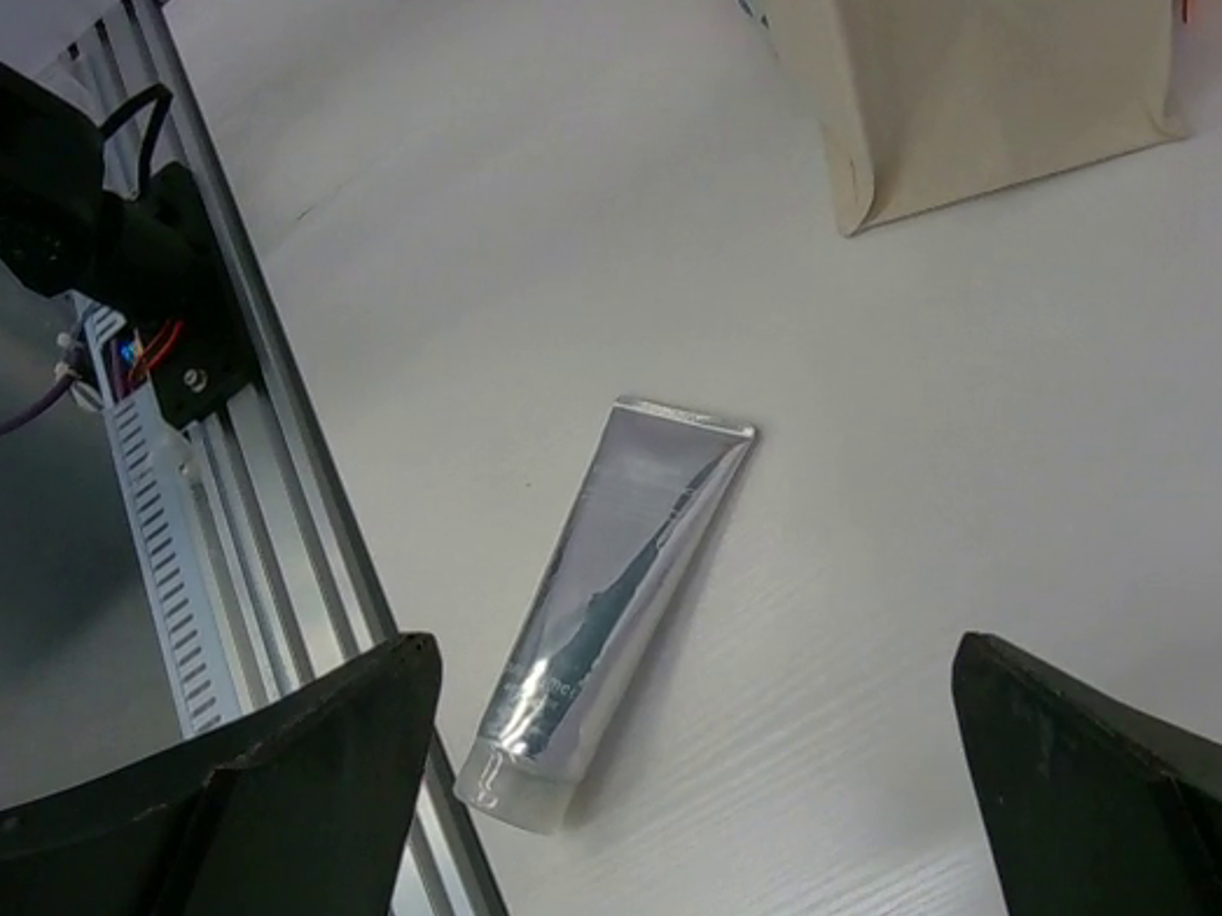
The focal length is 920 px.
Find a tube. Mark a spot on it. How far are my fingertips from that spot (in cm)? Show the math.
Where the fingertips would meet: at (692, 657), depth ~ 14.9 cm
Tube: at (664, 463), depth ~ 41.9 cm
Ahead = object depth - fingertip depth = 41.9 - 14.9 = 27.0 cm
Right of the fingertips ~ -1.6 cm
Down from the fingertips ~ -5.3 cm
Distance = sqrt(ahead**2 + right**2 + down**2) = sqrt(27.0**2 + (-1.6)**2 + (-5.3)**2) = 27.6 cm
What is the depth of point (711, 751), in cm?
38.8
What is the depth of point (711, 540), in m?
0.41
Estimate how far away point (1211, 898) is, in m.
0.07
